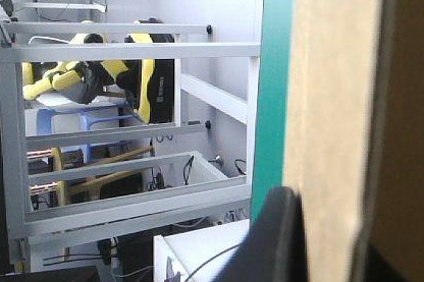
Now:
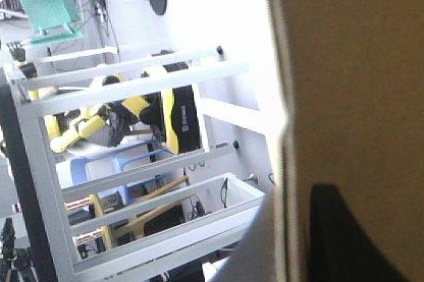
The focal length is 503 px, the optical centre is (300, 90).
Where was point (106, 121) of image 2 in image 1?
[81, 78]
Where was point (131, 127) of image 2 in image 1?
[105, 88]
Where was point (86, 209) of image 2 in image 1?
[45, 160]
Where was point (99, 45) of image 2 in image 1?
[87, 0]
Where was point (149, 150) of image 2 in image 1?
[119, 113]
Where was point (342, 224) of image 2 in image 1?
on the gripper
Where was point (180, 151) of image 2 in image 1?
[151, 121]
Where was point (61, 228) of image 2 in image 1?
[20, 176]
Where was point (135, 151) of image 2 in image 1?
[104, 112]
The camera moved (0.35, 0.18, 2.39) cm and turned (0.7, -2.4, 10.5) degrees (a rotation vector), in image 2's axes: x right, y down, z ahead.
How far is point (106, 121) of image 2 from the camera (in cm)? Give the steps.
In image 1: (81, 78)
Lens distortion: small
Without the rotation = (81, 78) rotated by (-0.7, 2.4, -10.5) degrees = (107, 122)
Disparity in x = 107 - 106 = 1 px, too small to triangulate
Depth ≈ 400.1 cm
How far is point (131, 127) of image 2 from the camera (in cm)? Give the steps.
In image 1: (105, 88)
Lens distortion: small
Without the rotation = (105, 88) rotated by (-0.7, 2.4, -10.5) degrees = (132, 127)
Disparity in x = 132 - 131 = 1 px, too small to triangulate
Depth ≈ 412.0 cm
